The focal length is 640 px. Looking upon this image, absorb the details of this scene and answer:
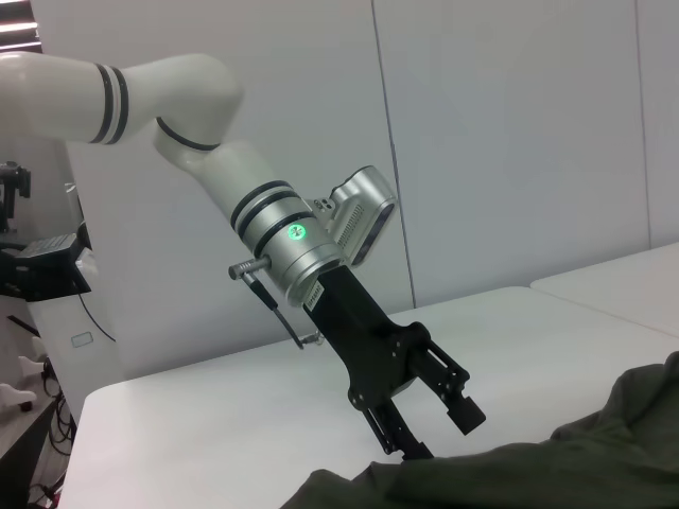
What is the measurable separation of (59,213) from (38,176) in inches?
11.24

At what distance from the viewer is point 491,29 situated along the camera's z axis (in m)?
0.851

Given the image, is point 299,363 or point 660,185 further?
point 660,185

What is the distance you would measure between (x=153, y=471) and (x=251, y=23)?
0.509m

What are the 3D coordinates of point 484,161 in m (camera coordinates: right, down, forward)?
(0.190, -0.131, 0.884)

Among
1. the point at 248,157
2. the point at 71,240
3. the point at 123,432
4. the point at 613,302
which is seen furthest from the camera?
the point at 71,240

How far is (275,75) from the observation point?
2.573 feet

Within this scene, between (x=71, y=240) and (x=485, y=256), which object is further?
(x=71, y=240)

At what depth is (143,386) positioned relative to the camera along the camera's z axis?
754mm

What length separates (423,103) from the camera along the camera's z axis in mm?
844

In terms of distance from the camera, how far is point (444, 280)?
902 millimetres

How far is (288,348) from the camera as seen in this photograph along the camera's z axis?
31.55 inches

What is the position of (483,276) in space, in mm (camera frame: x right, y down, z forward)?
(195, 28, 917)

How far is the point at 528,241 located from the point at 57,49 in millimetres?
652

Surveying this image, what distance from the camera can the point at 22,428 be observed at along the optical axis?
2683mm

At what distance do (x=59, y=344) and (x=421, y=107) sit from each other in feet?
3.868

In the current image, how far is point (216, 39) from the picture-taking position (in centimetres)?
75.9

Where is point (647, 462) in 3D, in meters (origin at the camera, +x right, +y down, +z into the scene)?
(0.195, 0.134, 0.420)

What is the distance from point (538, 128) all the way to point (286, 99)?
0.356 metres

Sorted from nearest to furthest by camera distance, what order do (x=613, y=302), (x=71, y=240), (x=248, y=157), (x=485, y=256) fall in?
(x=248, y=157) < (x=613, y=302) < (x=485, y=256) < (x=71, y=240)

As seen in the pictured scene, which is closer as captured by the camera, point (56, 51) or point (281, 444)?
point (281, 444)

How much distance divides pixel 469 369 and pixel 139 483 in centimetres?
32.4

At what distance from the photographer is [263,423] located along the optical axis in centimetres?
60.5
